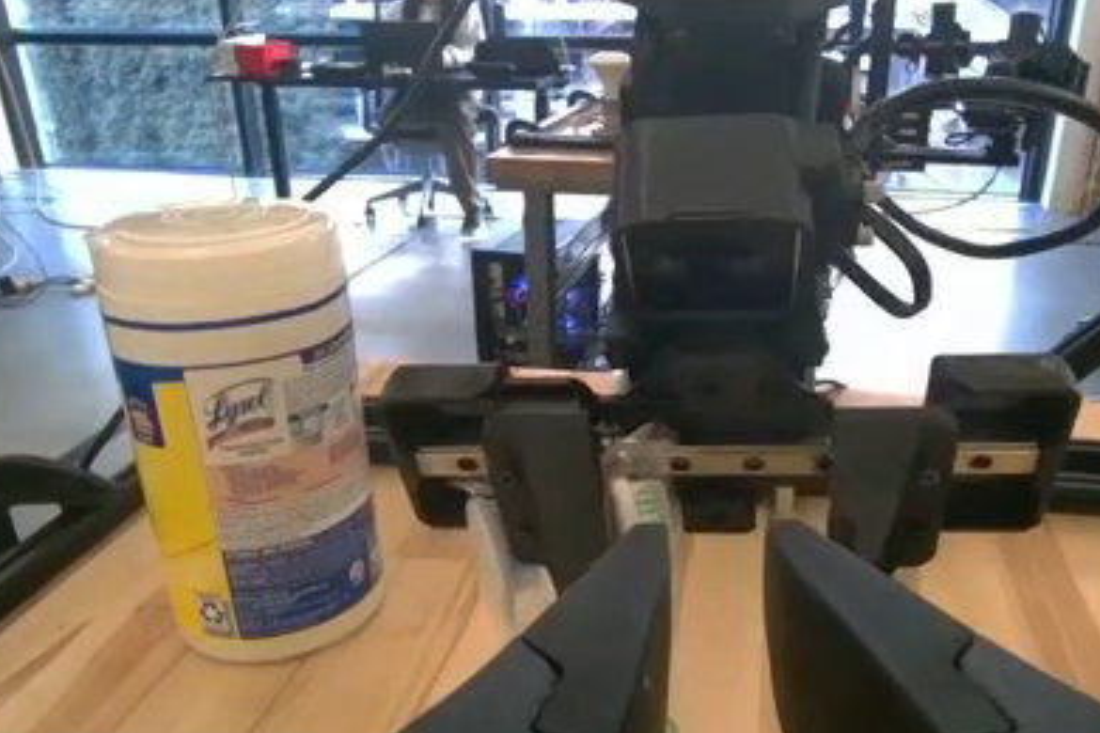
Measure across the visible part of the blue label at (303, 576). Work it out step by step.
Real span ~ 7.0 cm
Opposite edges: (234, 601), (372, 552)
Span in the image = sqrt((372 - 234)**2 + (601 - 552)**2) = 146 px
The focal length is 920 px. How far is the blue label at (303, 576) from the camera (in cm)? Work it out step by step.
Distance from the camera = focal length * real span / span in the image = 920 * 7.0 / 146 = 44.1 cm
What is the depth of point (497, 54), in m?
3.900
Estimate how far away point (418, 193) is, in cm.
467.4
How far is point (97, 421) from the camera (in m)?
2.643
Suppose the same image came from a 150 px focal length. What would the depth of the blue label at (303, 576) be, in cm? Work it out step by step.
Distance from the camera = focal length * real span / span in the image = 150 * 7.0 / 146 = 7.2 cm
